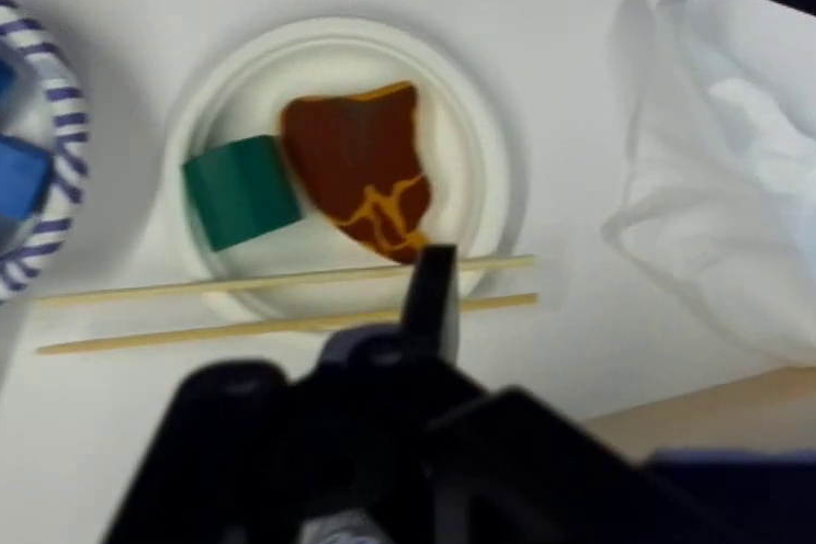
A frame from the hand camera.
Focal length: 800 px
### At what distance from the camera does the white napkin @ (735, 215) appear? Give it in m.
0.365 m

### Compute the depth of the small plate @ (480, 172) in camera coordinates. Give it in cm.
35.7 cm

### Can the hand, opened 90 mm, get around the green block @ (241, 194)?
Yes

